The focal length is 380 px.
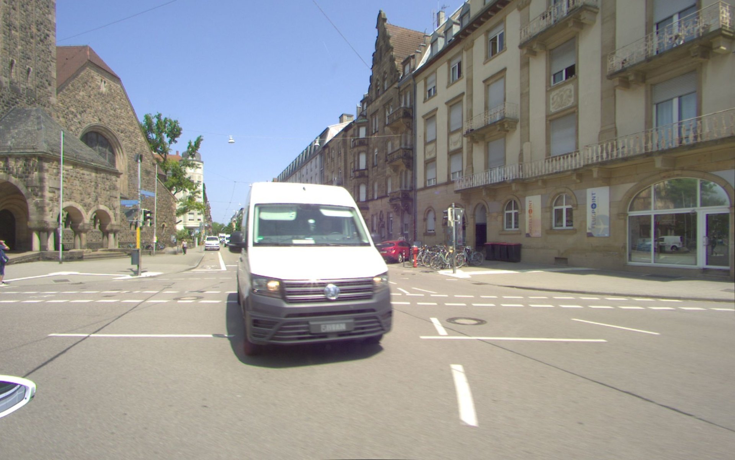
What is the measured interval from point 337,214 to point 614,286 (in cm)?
1124

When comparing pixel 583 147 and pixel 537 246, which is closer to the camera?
pixel 583 147

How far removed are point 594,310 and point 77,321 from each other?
1098 cm

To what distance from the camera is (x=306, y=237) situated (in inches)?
228

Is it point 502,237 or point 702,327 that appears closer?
point 702,327

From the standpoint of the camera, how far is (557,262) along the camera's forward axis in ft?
64.4

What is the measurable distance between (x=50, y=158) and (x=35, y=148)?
1197 millimetres

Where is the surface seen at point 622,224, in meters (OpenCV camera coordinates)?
(11.10, -0.50, 16.41)

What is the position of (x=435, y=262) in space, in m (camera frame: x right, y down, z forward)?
(3.62, 1.32, 20.32)

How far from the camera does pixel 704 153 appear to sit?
535 inches

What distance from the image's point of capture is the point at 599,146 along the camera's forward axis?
1742 cm

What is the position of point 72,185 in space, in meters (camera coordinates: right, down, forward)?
(-20.72, -3.46, 26.40)

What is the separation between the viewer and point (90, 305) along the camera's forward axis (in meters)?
9.09

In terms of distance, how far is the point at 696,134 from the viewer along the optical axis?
1386 centimetres

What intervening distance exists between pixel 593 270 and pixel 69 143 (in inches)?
1371

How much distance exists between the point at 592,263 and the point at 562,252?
174 cm

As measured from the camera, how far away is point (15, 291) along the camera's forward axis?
487 inches

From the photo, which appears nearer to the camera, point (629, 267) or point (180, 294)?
point (180, 294)

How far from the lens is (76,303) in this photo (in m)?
9.36

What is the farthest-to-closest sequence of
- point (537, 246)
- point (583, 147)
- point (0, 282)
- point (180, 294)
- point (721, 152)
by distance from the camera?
point (537, 246), point (583, 147), point (0, 282), point (721, 152), point (180, 294)

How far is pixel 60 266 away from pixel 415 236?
24.8 metres

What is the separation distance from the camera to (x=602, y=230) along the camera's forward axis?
17210 millimetres

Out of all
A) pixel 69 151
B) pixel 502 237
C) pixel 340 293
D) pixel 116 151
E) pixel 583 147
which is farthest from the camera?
pixel 116 151
